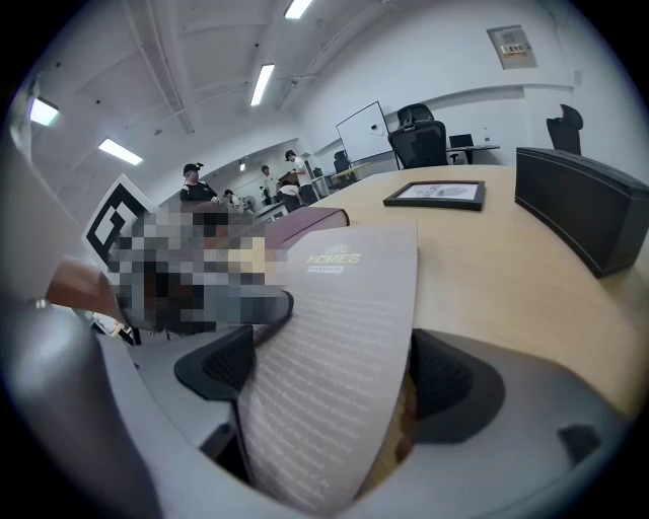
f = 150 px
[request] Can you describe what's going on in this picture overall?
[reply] A gripper is close to a grey printed item with the word HOMES on it, beside a light wooden table holding a black picture frame and a black box-like object. Behind it is a white-walled office with dark office chairs, a whiteboard and several people. Part of the left side is blurred out with pixelation.
[request] Could you estimate how far the point at pixel (340, 334) is from the camera? Round it.
[reply] The point at pixel (340, 334) sits about 0.1 meters away.
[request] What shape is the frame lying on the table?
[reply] The frame is rectangular.
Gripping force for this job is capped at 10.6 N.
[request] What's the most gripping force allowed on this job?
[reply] 10.6 N.
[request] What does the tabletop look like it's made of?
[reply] Light-coloured wood or wood laminate.
[request] How far does the camera sit from the surface at (256, 124)? Round it.
[reply] 3.2 meters from the camera.
[request] Is distance camera to the surface at (444, 161) smaller than 0.45 meters?
[reply] No.
